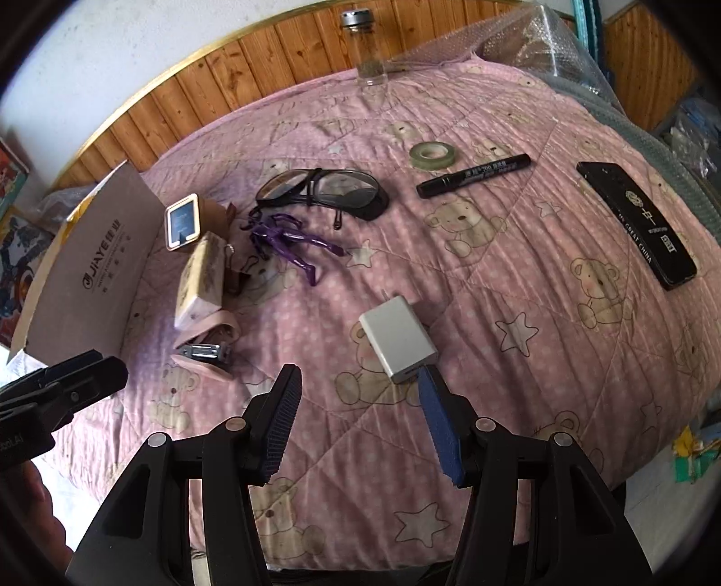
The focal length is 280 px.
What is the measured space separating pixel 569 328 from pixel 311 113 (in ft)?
1.649

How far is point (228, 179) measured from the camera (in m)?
0.348

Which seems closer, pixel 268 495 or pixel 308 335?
pixel 268 495

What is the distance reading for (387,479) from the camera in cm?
12.7

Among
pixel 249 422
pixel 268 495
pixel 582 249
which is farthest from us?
pixel 582 249

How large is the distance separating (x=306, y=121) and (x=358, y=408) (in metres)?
0.455

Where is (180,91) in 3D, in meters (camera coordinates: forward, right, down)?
(0.450, -0.454, -0.532)

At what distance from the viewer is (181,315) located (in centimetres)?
19.2

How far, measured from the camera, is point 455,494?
114 millimetres

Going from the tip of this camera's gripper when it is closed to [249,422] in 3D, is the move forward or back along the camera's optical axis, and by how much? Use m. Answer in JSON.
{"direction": "back", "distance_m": 0.051}

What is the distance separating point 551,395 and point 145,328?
0.359 meters

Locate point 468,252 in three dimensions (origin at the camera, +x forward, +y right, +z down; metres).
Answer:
(0.191, 0.082, -0.034)

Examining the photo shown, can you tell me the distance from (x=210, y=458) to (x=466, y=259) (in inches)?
7.48

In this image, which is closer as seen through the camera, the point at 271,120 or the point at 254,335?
the point at 254,335

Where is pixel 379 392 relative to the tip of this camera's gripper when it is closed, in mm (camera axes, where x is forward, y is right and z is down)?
(27, 12, 18)

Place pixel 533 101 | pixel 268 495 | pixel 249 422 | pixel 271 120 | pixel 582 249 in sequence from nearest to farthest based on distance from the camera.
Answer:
pixel 249 422 < pixel 268 495 < pixel 582 249 < pixel 533 101 < pixel 271 120

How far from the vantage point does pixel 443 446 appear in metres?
0.079

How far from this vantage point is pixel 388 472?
5.09 inches

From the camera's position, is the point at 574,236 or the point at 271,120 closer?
the point at 574,236

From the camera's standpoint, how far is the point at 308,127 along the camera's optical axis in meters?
0.377

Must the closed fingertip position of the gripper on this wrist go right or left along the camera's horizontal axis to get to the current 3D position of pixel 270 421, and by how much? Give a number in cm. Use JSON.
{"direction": "left", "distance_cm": 2.9}

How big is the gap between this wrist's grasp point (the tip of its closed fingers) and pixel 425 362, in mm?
39

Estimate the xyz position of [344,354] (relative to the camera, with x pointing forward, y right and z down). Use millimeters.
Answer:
(173, -8, 35)

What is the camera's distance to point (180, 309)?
19.3cm

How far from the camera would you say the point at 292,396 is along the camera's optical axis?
107 mm

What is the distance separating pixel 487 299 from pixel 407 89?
0.452 meters

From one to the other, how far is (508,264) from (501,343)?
0.062m
